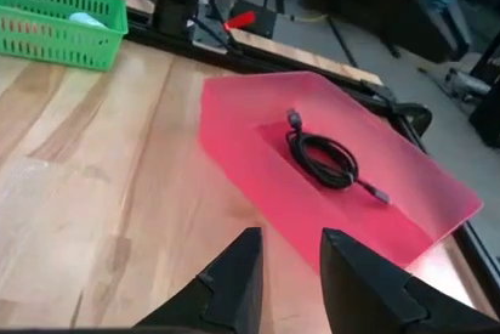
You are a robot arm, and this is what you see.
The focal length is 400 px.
**Question:** Tell me the actual length of the pink bin at pixel (399,227).
**Answer:** Probably 0.279 meters.

**Question:** What is the distance between the camera and the pink bin at pixel (399,227)?
**Answer:** About 0.426 meters.

